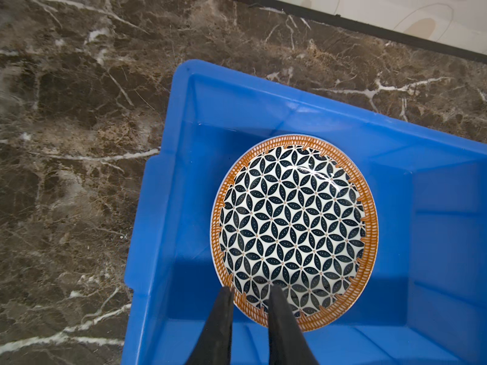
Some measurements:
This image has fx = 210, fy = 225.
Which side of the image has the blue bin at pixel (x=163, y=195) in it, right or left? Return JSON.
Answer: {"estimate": "left"}
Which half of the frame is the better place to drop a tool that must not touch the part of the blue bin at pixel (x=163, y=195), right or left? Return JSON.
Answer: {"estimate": "right"}
